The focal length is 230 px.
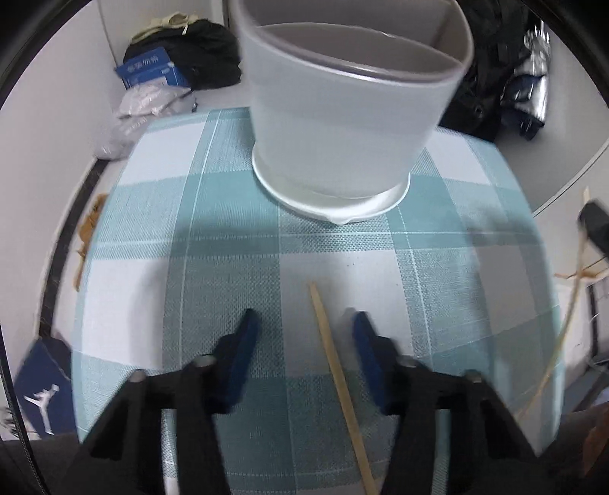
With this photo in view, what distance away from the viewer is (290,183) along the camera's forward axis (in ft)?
0.434

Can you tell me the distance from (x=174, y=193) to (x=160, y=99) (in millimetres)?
925

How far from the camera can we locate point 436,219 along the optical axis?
0.160 m

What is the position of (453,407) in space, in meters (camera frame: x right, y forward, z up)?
(0.055, 0.060, -0.054)

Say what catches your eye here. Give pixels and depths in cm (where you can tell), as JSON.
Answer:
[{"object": "black bag", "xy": [201, 53]}, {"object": "wooden chopstick", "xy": [335, 365], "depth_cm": 11.8}, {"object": "dark blue shoebox", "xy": [41, 392]}, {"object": "teal checked cloth", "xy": [213, 236], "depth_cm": 14.3}, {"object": "white divided holder", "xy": [342, 114], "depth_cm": 7.6}, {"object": "blue box", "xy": [152, 68]}]

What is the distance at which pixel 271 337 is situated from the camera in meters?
0.122

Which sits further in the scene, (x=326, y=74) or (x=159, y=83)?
(x=159, y=83)

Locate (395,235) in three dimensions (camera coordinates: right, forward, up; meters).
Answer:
(0.063, 0.152, 0.017)

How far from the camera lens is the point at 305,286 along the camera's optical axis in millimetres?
135

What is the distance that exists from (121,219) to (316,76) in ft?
0.563

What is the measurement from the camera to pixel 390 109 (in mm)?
70

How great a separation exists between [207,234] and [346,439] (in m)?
0.151

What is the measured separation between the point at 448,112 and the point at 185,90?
1028mm

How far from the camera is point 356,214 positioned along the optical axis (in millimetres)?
143

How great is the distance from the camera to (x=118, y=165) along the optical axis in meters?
0.697

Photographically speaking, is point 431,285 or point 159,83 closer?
point 431,285

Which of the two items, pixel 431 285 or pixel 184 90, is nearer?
pixel 431 285

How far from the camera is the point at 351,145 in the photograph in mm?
92
